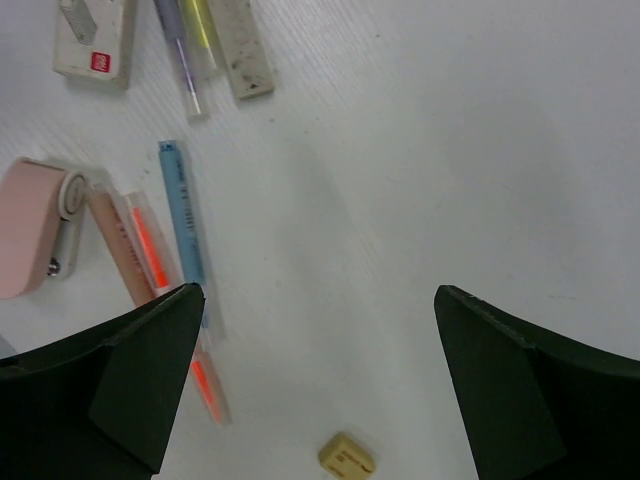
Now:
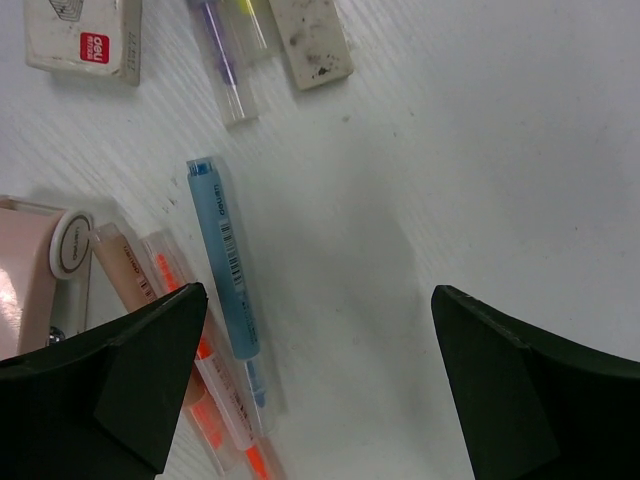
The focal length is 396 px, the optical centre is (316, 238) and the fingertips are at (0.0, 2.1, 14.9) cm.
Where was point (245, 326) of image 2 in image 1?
[194, 265]
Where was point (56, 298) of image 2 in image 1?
[58, 233]
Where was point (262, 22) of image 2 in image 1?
[214, 52]
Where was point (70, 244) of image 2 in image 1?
[72, 194]
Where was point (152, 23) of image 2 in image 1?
[140, 49]
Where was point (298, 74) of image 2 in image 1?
[237, 87]
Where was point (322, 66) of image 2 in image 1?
[253, 83]
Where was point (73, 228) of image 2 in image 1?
[74, 183]
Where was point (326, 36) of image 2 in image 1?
[256, 64]
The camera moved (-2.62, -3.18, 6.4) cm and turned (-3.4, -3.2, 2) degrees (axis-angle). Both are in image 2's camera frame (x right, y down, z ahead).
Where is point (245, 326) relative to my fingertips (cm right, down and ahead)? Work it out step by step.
Match in image 1: (194, 265)
Lens distortion: small
Without the rotation = (194, 265) rotated by (3.4, 3.2, -2) degrees = (219, 245)
Disparity in y = 245 - 326 = -81 px
Pixels from centre = 245 - 238 = 7 px
Depth = (focal length * move down - pixels from centre * move ahead) / disparity = (396 * (-3.18) - 7 * 6.4) / (-81) = (-1259.28 - 44.8) / (-81) = -1304.08 / (-81) = 16.1 cm
Right of the camera = (x - centre x) * depth / focal length = (245 - 316) * 16.1 / 396 = -2.9 cm
Down from the camera = (y - centre y) * depth / focal length = (326 - 238) * 16.1 / 396 = 3.6 cm
From the fingertips = (right, down, depth) - fingertips = (-2.9, 3.6, 16.1) - (0.0, 2.1, 14.9) = (-2.9, 1.5, 1.2) cm
If I closed now, would that point be between the fingertips? maybe
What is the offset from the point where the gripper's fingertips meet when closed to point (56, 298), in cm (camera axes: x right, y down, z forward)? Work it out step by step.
Match in image 1: (58, 233)
Lens distortion: small
Without the rotation = (58, 233) rotated by (3.4, 3.2, -2) degrees = (88, 218)
Disparity in y = 218 - 298 = -80 px
Pixels from centre = 218 - 238 = -20 px
Depth = (focal length * move down - pixels from centre * move ahead) / disparity = (396 * (-3.18) - (-20) * 6.4) / (-80) = (-1259.28 - (-128)) / (-80) = -1131.28 / (-80) = 14.1 cm
Right of the camera: about -9.4 cm
Down from the camera: about 2.2 cm
From the fingertips = (right, down, depth) - fingertips = (-9.4, 2.2, 14.1) - (0.0, 2.1, 14.9) = (-9.4, 0.1, -0.8) cm
If I closed now, would that point be between the fingertips? no
